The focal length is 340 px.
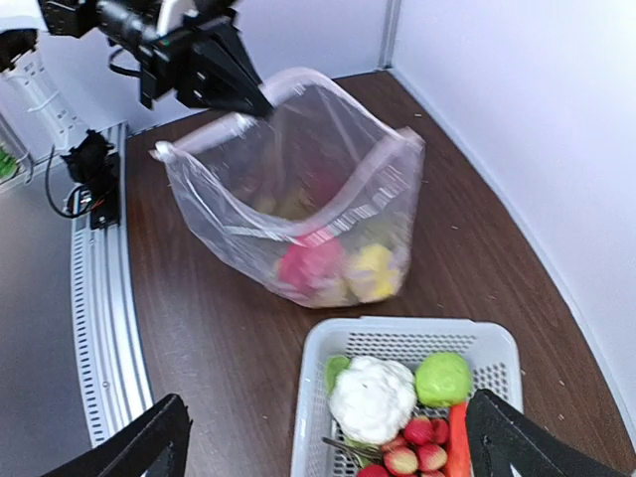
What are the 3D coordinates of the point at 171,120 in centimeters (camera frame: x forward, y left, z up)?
(72.2, 36.3, 27.7)

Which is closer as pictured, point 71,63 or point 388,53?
point 71,63

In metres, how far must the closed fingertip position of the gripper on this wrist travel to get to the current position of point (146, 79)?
0.254

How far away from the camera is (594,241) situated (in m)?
0.443

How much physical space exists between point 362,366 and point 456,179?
1.391ft

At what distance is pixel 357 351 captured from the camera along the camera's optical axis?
0.420 meters

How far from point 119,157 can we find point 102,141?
14.4 centimetres

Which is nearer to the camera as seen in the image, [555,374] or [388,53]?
[555,374]

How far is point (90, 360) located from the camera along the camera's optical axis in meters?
0.429

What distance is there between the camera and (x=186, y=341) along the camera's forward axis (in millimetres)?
461

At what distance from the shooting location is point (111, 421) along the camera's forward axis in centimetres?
38.5

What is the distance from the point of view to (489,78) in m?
0.561

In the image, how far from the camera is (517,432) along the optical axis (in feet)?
0.207

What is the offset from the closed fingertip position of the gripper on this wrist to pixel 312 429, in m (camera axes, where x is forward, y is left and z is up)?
(0.237, 0.013, -0.158)

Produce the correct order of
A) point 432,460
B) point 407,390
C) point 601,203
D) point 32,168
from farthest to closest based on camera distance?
point 32,168 → point 601,203 → point 407,390 → point 432,460

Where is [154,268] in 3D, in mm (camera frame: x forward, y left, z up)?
(519, 284, -55)

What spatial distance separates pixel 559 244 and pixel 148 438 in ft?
2.187

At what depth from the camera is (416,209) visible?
0.595 metres

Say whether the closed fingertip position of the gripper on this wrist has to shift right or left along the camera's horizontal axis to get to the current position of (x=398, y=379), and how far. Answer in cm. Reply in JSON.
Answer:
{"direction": "right", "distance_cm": 9.2}

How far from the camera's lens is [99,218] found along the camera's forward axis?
0.556m

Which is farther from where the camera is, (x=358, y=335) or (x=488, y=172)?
(x=488, y=172)

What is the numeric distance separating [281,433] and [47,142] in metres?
0.847

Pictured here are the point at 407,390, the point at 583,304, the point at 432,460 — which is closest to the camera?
the point at 432,460

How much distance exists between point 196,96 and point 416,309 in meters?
0.419

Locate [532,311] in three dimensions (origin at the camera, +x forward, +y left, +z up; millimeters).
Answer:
(495, -360, -129)

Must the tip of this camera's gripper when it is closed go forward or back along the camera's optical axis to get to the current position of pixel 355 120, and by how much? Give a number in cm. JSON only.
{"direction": "forward", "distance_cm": 16.0}

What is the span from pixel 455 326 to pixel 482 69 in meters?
0.508
